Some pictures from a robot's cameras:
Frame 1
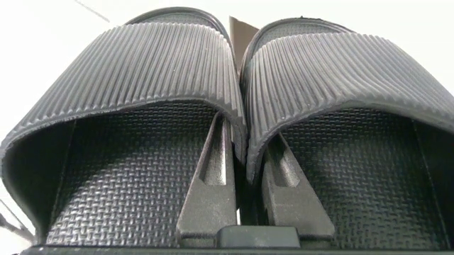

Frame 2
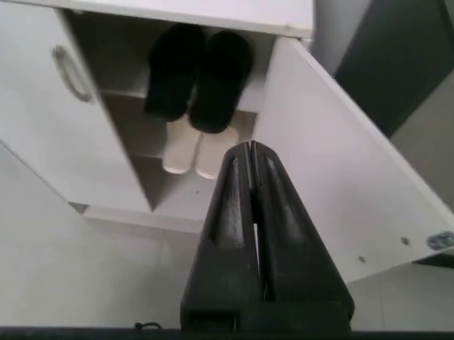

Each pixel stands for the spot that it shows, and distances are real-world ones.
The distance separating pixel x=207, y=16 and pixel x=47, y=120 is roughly 40.5 cm.
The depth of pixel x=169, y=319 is 102.7 cm.
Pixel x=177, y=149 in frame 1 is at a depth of 15.4 cm.
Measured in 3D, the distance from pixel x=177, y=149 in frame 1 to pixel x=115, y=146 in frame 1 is 3.9 cm.
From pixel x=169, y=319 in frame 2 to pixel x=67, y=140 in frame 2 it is 68.6 cm.
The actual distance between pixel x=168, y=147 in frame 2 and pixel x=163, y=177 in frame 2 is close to 27.8 cm.
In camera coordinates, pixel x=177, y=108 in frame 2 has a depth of 57.2 cm.
